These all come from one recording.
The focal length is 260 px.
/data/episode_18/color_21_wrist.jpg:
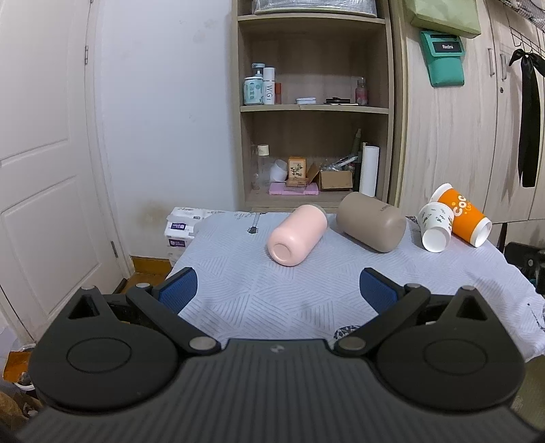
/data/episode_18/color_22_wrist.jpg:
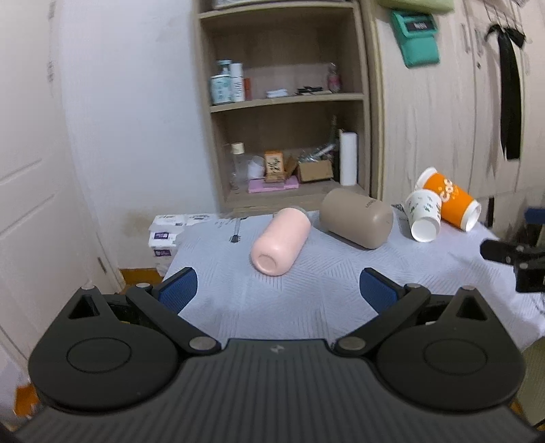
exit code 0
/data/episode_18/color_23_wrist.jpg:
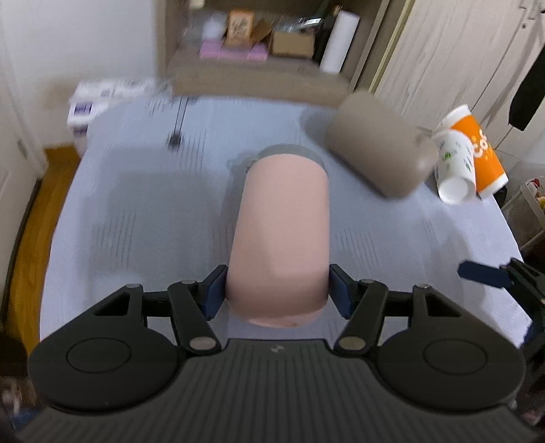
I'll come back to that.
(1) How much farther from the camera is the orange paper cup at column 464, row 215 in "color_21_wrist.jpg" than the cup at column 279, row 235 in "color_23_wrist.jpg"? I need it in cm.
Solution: 26.3
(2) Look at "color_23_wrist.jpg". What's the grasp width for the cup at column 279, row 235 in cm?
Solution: 5.4
